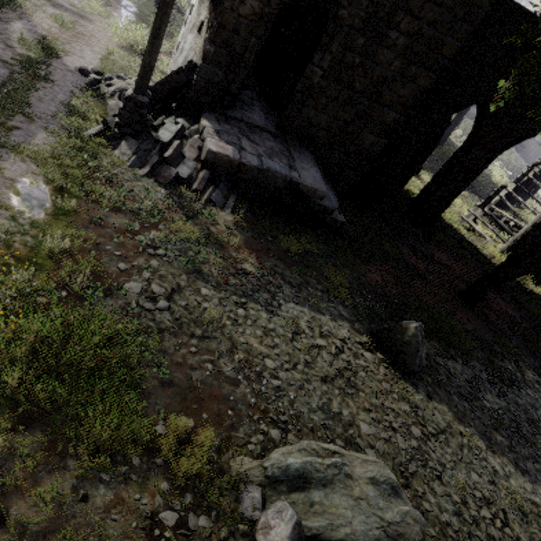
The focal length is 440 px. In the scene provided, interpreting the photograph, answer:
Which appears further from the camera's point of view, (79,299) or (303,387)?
(303,387)

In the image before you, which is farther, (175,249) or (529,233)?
(529,233)

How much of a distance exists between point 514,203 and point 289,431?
26737mm

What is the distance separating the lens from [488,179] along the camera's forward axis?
31.5 meters

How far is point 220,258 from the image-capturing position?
8964 mm

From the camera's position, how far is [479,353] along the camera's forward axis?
11.8 m

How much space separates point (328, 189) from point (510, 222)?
1509cm

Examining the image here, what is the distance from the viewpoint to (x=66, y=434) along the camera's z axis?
457 cm

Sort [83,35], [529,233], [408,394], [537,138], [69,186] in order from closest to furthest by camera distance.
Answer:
[69,186]
[408,394]
[83,35]
[529,233]
[537,138]

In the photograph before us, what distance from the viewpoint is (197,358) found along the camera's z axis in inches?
256

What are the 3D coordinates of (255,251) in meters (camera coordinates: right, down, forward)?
(-0.40, -0.40, 9.88)

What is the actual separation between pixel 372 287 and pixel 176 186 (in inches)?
212

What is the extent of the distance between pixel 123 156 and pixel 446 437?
894cm

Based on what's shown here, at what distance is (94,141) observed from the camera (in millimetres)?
9810

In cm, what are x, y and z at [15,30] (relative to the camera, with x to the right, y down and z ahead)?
(-747, -697, 1239)

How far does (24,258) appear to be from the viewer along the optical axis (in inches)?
245

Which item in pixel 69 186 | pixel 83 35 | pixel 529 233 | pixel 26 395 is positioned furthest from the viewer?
pixel 529 233

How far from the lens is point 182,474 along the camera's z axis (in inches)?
191

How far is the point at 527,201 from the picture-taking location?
104 ft

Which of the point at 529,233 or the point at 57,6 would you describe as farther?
the point at 529,233

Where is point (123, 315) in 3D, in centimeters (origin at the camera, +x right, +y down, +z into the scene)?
(-225, 70, 640)

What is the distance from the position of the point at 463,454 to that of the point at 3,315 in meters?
7.92

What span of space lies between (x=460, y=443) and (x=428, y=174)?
785 inches
